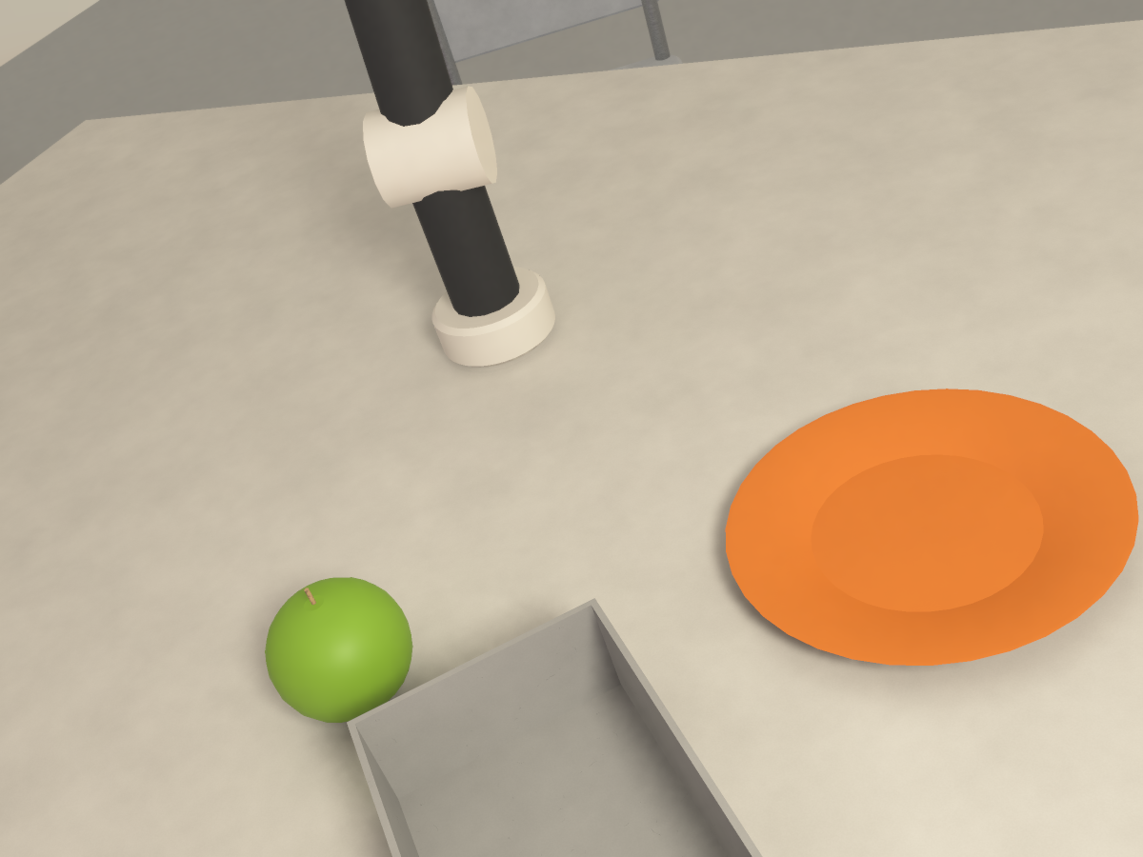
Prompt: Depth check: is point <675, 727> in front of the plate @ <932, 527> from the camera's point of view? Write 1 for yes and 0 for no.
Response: 1

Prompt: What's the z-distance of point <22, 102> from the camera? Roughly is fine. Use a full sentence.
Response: In this image, the depth of point <22, 102> is roughly 195 inches.

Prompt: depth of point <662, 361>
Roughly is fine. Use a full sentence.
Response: The depth of point <662, 361> is 35 inches.

